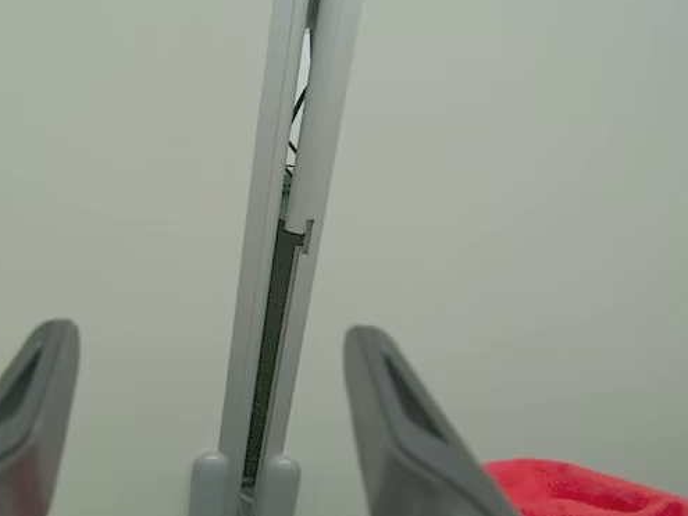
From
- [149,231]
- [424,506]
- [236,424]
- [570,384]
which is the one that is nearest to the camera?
[424,506]

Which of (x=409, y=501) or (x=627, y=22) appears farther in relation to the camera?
(x=627, y=22)

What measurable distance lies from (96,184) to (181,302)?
0.140 meters

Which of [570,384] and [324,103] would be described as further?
[570,384]

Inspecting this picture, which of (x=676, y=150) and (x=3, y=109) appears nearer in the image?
(x=3, y=109)

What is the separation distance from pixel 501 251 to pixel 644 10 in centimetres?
24.9

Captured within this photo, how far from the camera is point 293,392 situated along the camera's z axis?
71.5 cm

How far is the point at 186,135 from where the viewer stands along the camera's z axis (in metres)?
0.613

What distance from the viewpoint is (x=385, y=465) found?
87mm

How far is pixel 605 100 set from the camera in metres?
0.703

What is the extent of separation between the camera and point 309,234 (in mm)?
670

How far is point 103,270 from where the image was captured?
0.623 m

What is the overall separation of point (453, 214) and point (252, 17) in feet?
0.879

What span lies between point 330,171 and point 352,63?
0.321 feet

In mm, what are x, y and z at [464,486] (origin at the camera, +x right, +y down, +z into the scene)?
(14, 26, 79)

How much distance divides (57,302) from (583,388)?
57.4 centimetres

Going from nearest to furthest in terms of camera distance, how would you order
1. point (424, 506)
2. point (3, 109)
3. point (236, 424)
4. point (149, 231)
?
point (424, 506), point (3, 109), point (149, 231), point (236, 424)

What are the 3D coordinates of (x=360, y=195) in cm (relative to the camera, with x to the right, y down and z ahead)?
(1.3, -5.9, 67.1)

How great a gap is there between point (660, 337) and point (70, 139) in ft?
2.140

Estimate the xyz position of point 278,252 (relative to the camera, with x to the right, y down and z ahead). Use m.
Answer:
(-0.066, -0.006, 0.676)

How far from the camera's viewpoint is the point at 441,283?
719 mm

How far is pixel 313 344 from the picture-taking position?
703 millimetres

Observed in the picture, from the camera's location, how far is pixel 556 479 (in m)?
0.305
